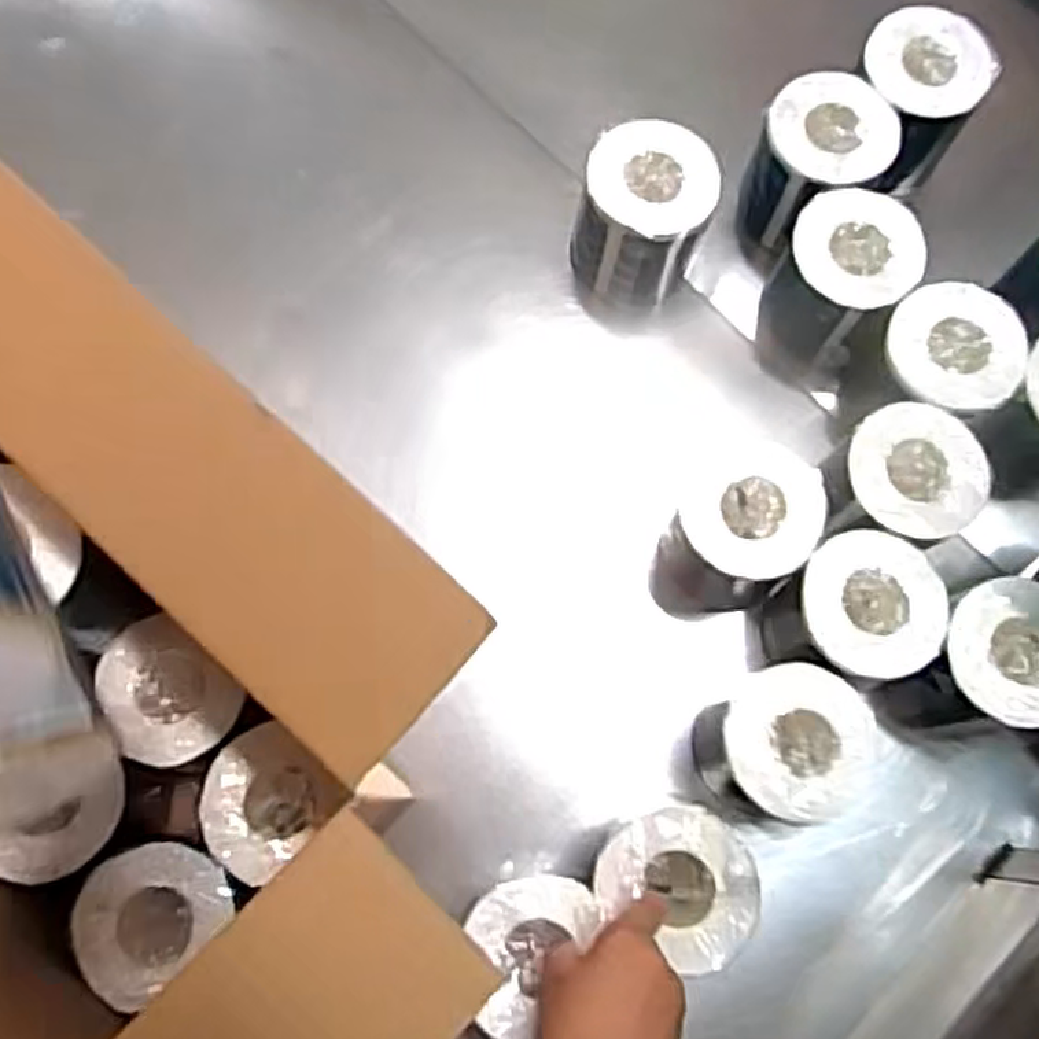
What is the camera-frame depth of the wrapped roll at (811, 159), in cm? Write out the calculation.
Opposite edges: (738, 234), (896, 111)
Actual size across the line of sight ~ 15.4 cm
Size in the image = sqrt((896 - 738)**2 + (234 - 111)**2) = 200 px
Focal length ~ 1050 px
Depth = focal length * actual size / size in the image = 1050 * 15.4 / 200 = 80.8 cm
